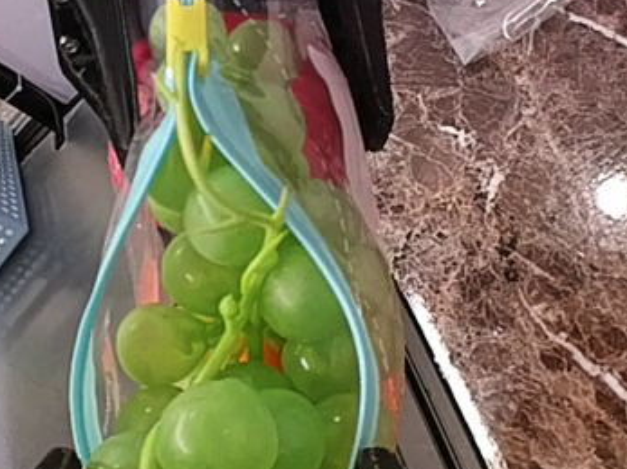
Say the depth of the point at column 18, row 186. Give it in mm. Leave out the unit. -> 722
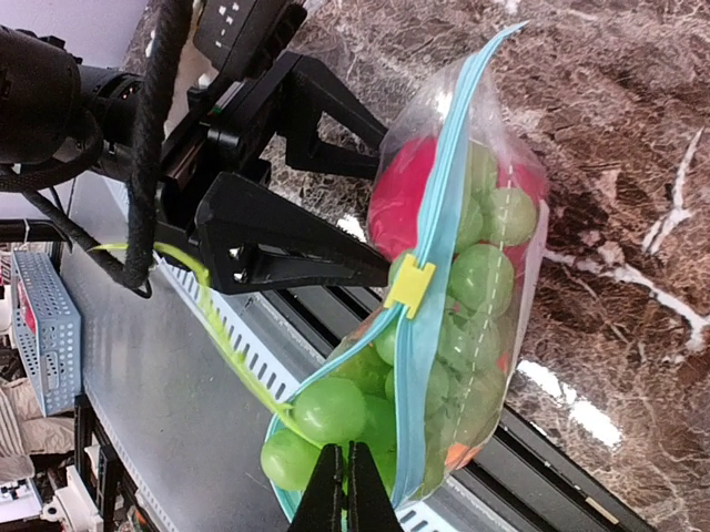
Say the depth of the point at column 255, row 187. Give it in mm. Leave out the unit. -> 128
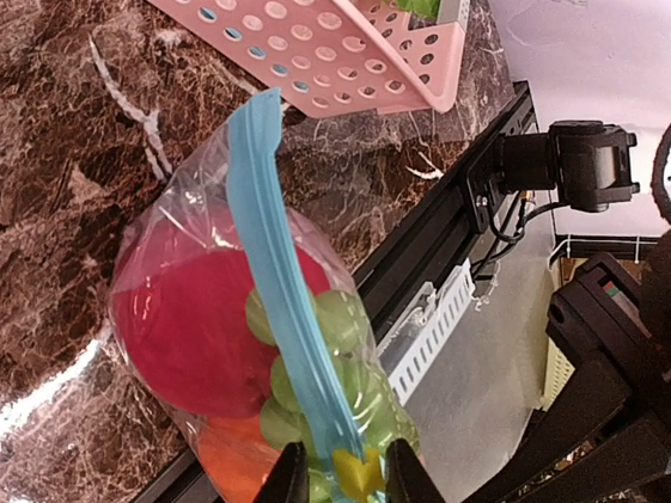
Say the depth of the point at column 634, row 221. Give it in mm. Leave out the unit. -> 550
